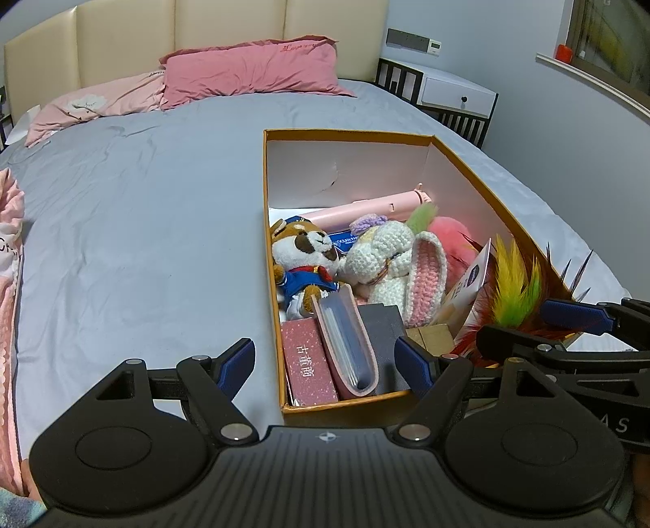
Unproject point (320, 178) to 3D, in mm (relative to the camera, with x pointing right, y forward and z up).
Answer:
(-9, 355, 108)

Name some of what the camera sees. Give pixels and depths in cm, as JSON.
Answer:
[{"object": "sailor suit", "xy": [302, 281], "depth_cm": 23.0}, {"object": "pink card wallet", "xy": [347, 345], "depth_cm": 13.9}, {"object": "pink tube", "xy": [366, 211], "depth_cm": 32.6}, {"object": "red booklet", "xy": [309, 368], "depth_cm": 13.7}, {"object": "orange cardboard box", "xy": [349, 135], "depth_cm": 32.1}, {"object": "crocheted bunny", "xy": [396, 260], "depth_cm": 25.1}]

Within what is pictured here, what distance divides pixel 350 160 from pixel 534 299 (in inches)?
9.91

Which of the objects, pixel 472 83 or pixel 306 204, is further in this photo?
pixel 472 83

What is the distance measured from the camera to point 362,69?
1.181 meters

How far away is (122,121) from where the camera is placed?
2.209ft

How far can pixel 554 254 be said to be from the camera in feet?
1.253

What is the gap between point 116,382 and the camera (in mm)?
73

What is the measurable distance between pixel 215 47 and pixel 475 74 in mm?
1332

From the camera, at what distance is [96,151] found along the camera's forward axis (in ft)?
1.685

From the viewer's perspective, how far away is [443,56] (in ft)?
4.104

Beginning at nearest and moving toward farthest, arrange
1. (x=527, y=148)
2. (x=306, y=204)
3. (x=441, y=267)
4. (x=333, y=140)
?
(x=441, y=267) < (x=333, y=140) < (x=306, y=204) < (x=527, y=148)

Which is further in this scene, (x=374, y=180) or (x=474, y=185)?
(x=374, y=180)

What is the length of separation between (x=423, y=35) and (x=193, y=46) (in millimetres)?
1107

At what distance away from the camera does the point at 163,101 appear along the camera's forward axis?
2.524 feet

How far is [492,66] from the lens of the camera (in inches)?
45.58

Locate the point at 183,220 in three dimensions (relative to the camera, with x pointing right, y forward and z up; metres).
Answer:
(-0.182, 0.348, 0.061)

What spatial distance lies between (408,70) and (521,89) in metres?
0.613
